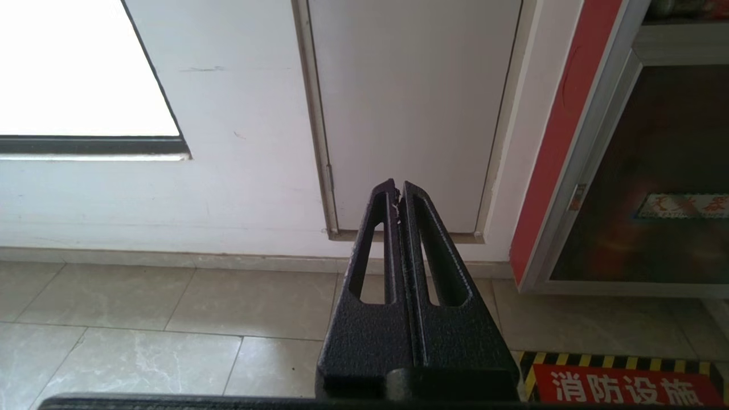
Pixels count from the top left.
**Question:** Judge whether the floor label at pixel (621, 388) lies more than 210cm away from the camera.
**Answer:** No.

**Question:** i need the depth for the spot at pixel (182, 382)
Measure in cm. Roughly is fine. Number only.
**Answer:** 123

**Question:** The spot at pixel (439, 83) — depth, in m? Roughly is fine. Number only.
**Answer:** 1.00

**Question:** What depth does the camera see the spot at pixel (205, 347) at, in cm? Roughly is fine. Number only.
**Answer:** 132

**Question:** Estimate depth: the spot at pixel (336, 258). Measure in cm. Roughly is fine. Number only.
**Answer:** 148

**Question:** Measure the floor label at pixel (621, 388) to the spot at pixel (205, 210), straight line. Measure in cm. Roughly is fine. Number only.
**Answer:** 148

